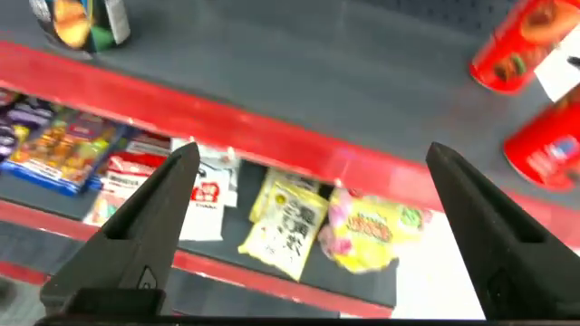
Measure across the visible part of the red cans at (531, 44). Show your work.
Real span: about 5.9 cm
Edges: (506, 22), (546, 56)
Span in the image = sqrt((546 - 506)^2 + (56 - 22)^2) = 52 px
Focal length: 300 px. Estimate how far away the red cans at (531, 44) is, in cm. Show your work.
Depth = focal length * real span / span in the image = 300 * 5.9 / 52 = 34.0 cm
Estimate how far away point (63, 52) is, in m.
0.251
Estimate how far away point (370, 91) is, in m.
0.313
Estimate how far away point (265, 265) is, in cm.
63.3
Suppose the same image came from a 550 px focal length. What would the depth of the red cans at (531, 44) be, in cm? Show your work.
Depth = focal length * real span / span in the image = 550 * 5.9 / 52 = 62.4 cm
